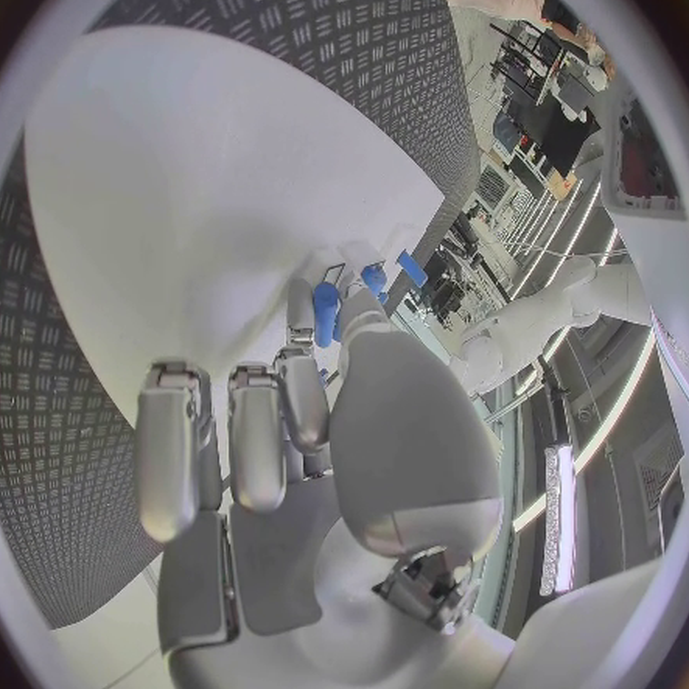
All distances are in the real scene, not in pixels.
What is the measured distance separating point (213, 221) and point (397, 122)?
11.0cm

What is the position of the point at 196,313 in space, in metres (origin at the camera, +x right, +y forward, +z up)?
(-0.064, 0.078, 0.011)

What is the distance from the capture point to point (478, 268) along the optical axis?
748mm

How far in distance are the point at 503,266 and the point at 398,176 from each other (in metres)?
3.414

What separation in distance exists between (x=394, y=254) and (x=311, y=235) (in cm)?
16.0

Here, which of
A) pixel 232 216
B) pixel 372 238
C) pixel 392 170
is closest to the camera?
pixel 232 216

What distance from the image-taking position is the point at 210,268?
7.1 centimetres

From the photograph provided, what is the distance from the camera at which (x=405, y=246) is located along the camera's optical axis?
0.847ft

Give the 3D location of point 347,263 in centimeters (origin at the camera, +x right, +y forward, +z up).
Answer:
(0.2, 14.0, 4.4)

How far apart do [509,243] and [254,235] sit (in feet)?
11.937

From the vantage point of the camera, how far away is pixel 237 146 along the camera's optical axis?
0.164 feet

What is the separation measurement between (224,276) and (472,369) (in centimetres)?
42.0

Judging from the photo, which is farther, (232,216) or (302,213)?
(302,213)

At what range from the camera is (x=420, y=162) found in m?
0.148

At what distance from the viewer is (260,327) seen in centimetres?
12.5

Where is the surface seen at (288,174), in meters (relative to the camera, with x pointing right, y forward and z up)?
(-0.022, 0.073, 0.055)

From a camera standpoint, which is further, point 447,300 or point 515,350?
point 447,300

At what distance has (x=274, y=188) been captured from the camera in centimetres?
7.2

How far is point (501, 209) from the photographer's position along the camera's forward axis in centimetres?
201.6

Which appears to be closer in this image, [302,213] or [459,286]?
[302,213]

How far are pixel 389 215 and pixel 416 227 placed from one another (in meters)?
0.105

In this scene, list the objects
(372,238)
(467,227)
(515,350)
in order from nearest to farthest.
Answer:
1. (372,238)
2. (515,350)
3. (467,227)

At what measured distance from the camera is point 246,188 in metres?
0.063
